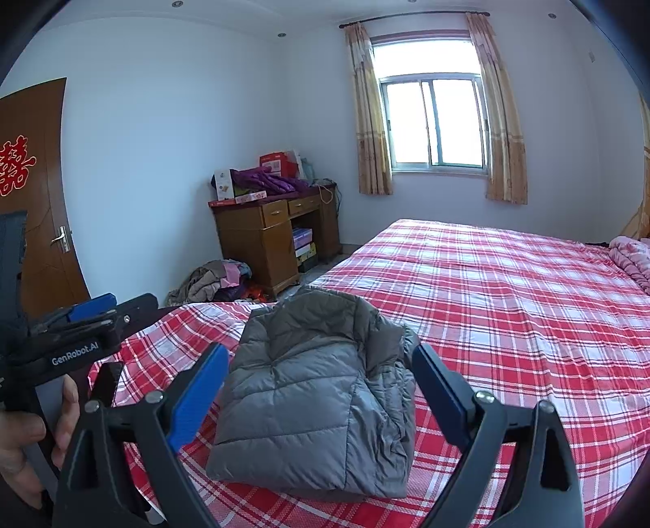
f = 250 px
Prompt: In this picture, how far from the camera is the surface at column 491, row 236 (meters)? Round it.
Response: 1.1 m

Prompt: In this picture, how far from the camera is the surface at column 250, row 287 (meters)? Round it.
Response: 1.9 m

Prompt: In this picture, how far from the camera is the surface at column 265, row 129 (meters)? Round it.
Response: 2.2 m

